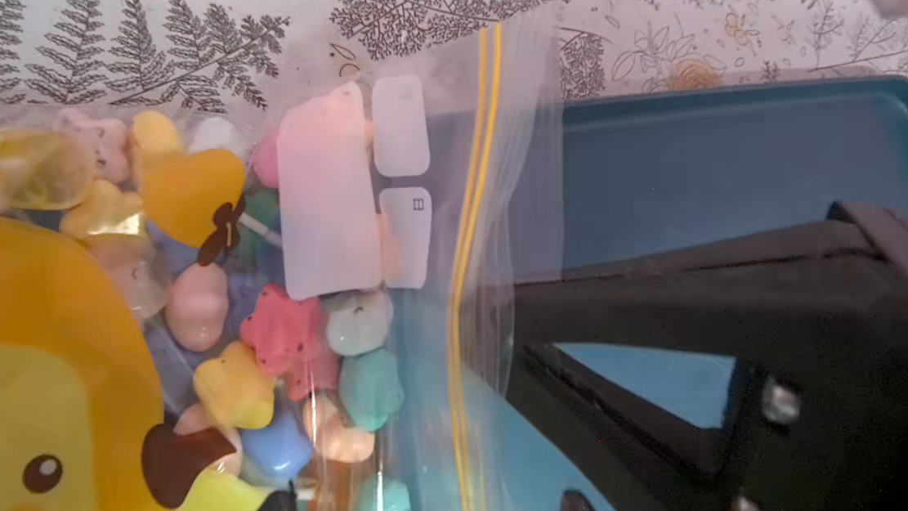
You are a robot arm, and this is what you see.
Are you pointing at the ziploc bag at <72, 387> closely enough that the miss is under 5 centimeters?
no
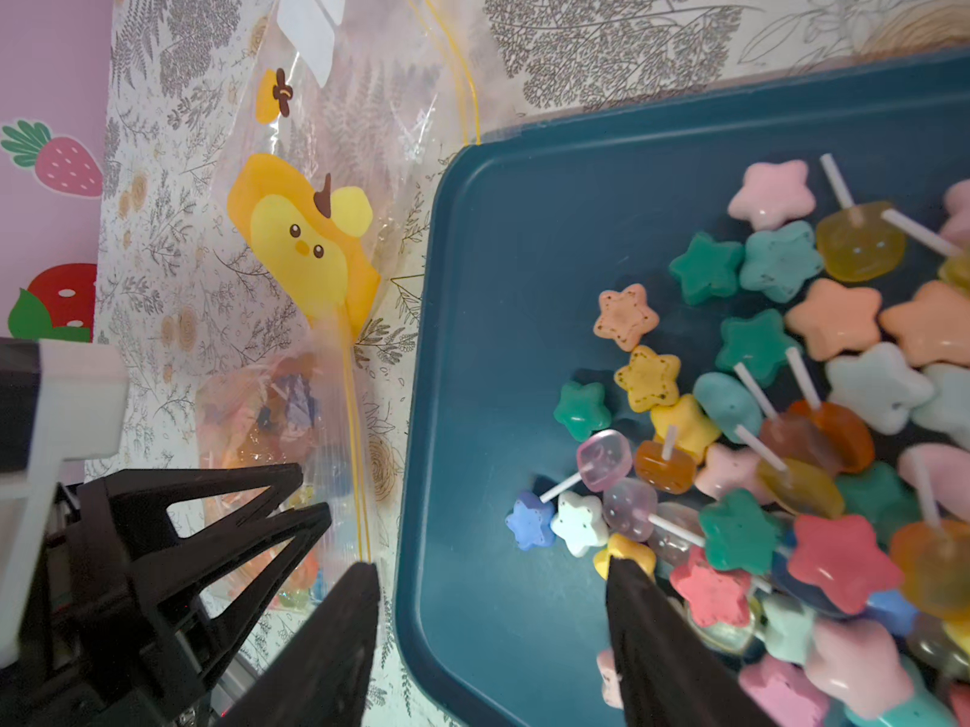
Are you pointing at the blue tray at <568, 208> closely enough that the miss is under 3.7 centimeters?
no
